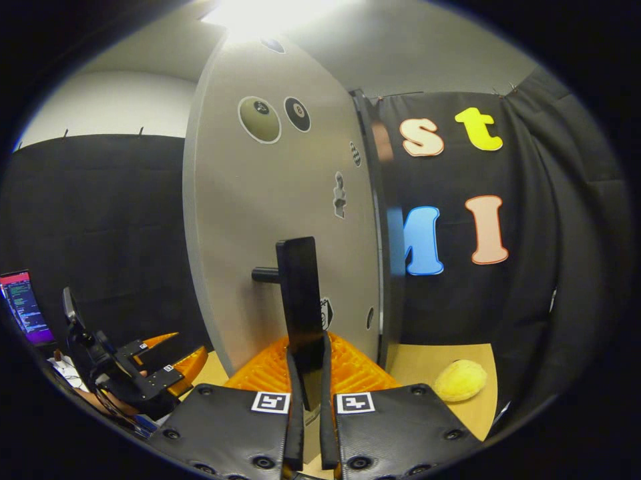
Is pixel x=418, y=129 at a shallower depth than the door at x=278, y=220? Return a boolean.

False

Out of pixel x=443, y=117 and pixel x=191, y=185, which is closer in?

Pixel x=191, y=185

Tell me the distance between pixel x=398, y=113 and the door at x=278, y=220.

1.017m

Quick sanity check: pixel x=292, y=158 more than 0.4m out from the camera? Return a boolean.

False

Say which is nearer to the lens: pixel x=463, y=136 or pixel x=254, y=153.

Pixel x=254, y=153

